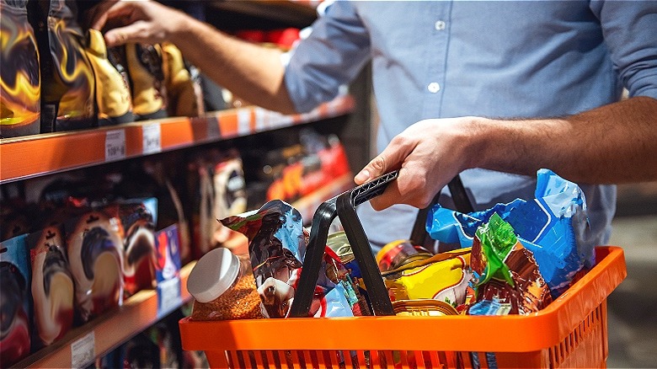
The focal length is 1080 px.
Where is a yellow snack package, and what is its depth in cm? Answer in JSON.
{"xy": [432, 278], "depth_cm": 140.5}
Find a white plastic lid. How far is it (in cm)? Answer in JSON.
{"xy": [213, 275], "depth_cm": 139.6}
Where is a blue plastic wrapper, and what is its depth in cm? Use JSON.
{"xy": [532, 228], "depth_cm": 146.2}
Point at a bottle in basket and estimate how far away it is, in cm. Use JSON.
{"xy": [224, 287], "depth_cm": 138.3}
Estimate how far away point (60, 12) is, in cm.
170.4
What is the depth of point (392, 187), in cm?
145.3
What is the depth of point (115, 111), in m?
1.864
